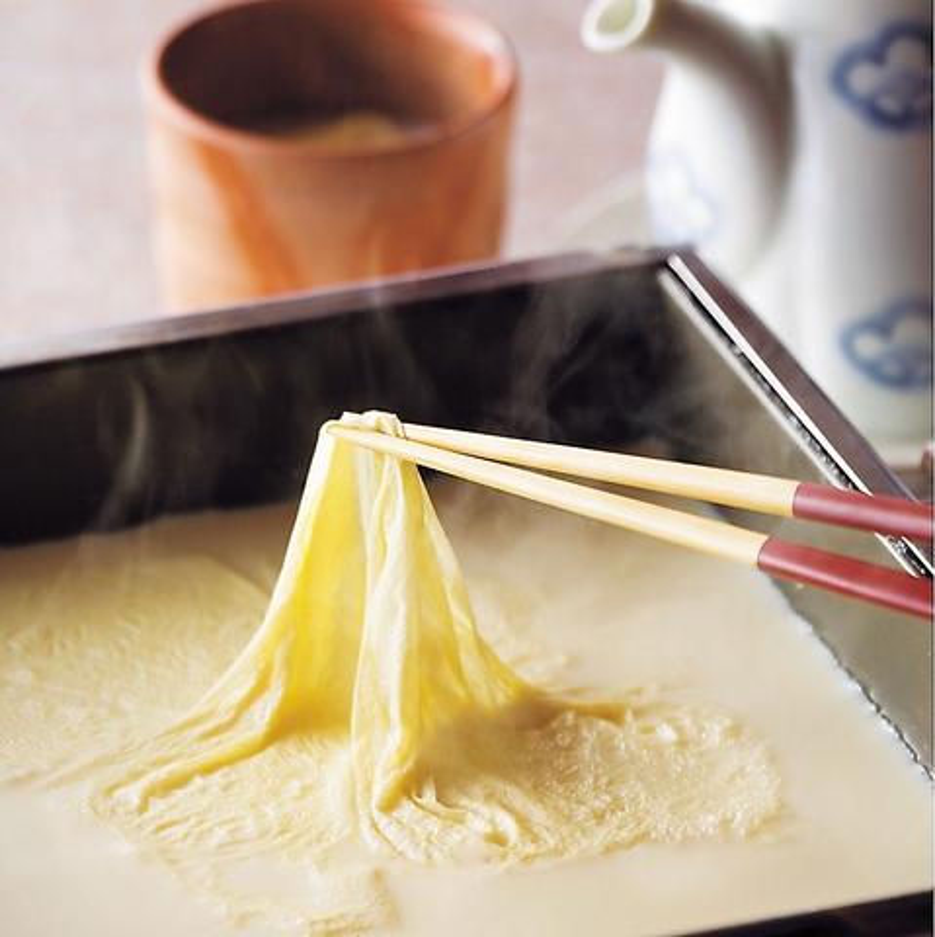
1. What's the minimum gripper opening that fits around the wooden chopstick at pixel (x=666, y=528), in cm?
About 0.7 centimeters.
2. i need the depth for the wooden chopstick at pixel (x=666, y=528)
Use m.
About 0.715 meters.
